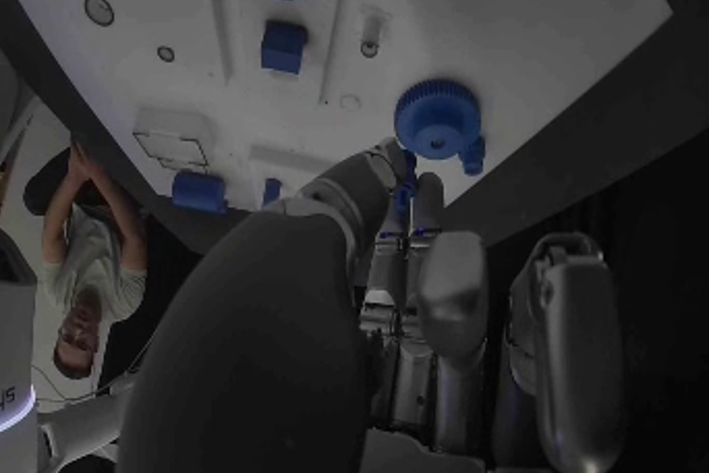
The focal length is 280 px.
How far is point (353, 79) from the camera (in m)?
0.165
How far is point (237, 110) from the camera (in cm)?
20.3
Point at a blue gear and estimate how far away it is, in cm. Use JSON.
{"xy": [436, 121], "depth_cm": 15.8}
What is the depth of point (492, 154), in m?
0.193
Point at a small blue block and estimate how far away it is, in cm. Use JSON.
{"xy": [280, 42], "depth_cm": 12.5}
